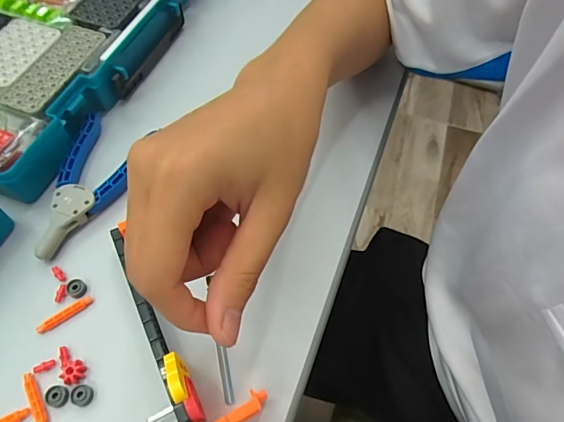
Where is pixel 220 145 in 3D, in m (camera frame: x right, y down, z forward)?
(-0.024, -0.025, 0.163)

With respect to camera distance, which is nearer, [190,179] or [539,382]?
[190,179]

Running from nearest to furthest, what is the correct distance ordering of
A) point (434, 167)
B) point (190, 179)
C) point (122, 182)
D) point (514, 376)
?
point (190, 179) < point (514, 376) < point (122, 182) < point (434, 167)

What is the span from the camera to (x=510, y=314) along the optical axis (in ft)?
0.898

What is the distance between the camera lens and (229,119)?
0.175m

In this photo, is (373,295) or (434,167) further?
(434,167)

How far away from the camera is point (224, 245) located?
193 millimetres

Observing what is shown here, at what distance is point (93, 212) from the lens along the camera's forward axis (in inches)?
12.45

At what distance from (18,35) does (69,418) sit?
31.5 centimetres

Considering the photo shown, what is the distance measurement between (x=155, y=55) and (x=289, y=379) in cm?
31.8

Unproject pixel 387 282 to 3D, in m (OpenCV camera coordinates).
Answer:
(0.117, 0.079, 0.463)

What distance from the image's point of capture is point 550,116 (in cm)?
23.7

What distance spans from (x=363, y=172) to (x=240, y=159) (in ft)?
0.663

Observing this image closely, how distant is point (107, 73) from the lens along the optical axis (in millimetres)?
353

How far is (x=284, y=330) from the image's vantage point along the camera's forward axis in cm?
28.4

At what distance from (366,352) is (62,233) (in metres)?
0.304

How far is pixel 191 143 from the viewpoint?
0.161 metres

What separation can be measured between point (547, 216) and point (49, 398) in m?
0.311

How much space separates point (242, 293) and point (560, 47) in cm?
20.3

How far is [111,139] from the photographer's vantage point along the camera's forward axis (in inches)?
14.42

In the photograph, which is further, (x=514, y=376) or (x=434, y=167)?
(x=434, y=167)

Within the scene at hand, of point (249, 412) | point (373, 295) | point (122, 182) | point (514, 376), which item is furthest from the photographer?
point (373, 295)

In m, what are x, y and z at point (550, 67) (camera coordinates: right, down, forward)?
(0.143, -0.077, 0.222)
